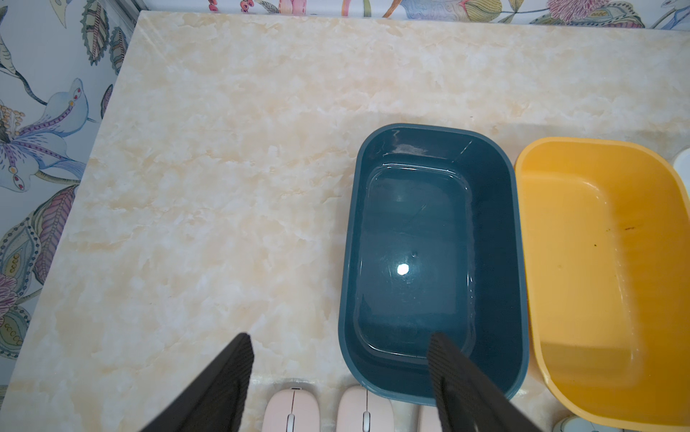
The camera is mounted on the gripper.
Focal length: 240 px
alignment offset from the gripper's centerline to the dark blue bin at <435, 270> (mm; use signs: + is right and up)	(+109, -98)
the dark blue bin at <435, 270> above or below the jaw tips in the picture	above
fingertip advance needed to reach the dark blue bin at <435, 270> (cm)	16.1
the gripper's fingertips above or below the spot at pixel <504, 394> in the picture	above
